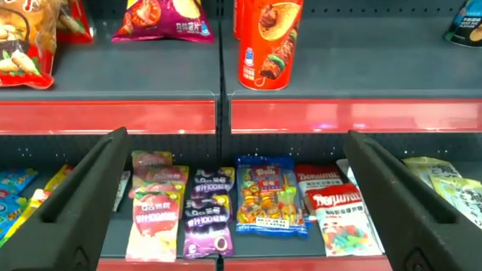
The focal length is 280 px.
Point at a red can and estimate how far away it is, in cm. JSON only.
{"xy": [271, 18], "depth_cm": 28.1}
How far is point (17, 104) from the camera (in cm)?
33.3
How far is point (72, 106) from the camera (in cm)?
32.8
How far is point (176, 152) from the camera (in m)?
0.778
